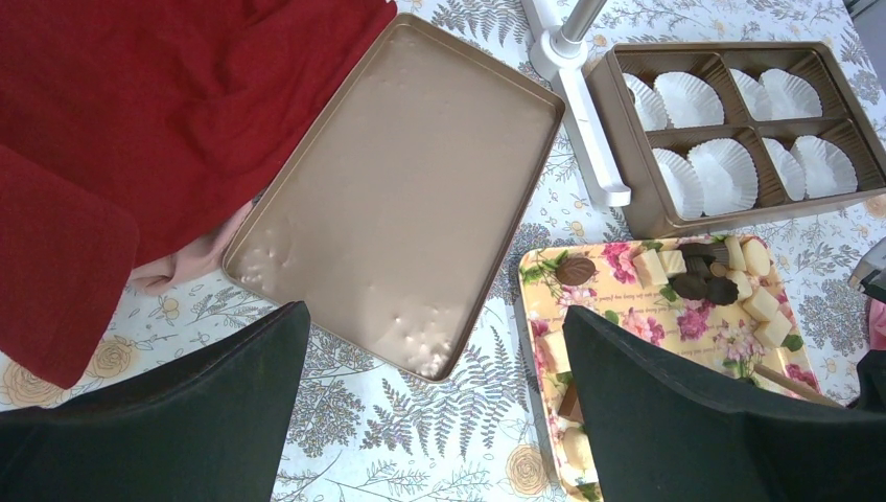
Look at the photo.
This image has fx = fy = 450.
Q: If this photo were cut into a left photo and a right photo, which one, left or right, would the floral tray located at (702, 329) mostly be missing from?
A: Left.
Q: Compared with the spot now at the image centre, does the floral tray located at (702, 329) slip out of the picture earlier or later when the camera turns right?
A: Later.
Q: Would at least one of these be false in the camera view: 'the dark squarish chocolate located at (577, 269) is left of the gripper', 'the gripper is right of the dark squarish chocolate located at (577, 269)'?
A: Yes.
